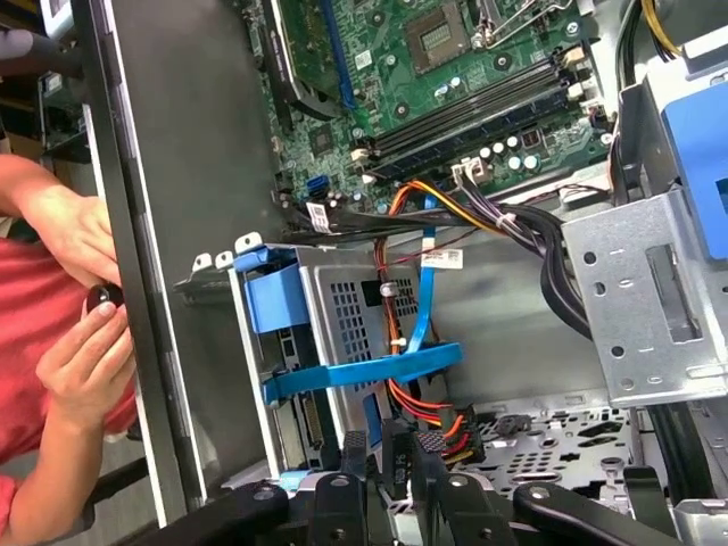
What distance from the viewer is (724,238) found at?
119mm

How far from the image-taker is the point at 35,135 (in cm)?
193.3

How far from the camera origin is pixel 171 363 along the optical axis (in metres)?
0.235

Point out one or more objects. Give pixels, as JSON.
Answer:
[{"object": "blue data cable", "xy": [375, 369]}]

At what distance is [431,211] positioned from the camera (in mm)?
273

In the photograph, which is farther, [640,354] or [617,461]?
[617,461]

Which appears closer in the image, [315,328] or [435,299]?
[315,328]

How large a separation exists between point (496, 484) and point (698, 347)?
113mm

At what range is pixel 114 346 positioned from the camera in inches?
18.30

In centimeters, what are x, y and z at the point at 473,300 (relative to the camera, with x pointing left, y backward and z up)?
(-8.1, -32.6, -1.6)

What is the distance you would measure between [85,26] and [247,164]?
5.12 inches

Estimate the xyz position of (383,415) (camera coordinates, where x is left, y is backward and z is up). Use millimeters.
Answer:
(-12, -247, -75)

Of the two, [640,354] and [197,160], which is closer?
[640,354]

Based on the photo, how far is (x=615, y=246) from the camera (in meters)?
0.139

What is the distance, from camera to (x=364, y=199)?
1.128ft

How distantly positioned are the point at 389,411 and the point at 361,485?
144 mm

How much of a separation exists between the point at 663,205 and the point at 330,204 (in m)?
0.255

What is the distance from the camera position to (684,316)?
132mm
